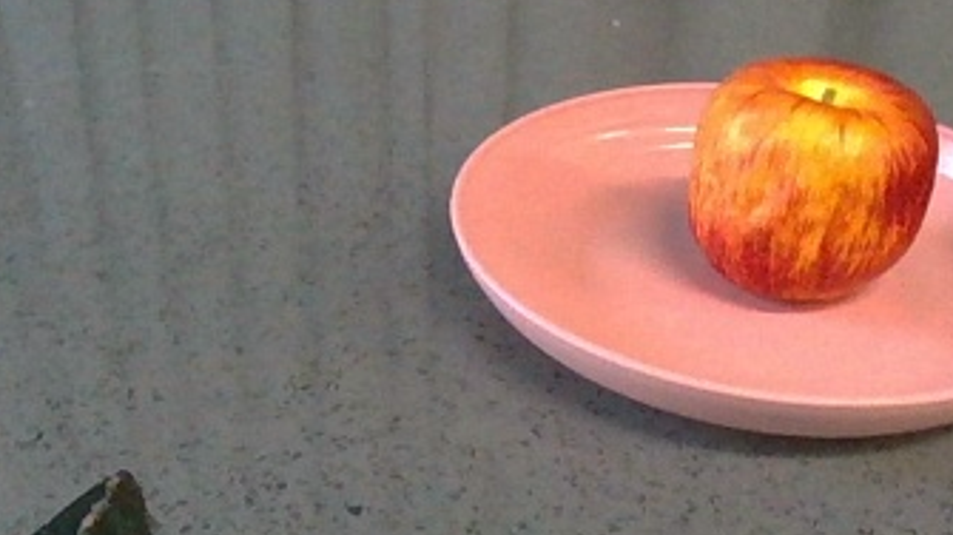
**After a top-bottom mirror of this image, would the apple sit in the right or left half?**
right

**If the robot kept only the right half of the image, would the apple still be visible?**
yes

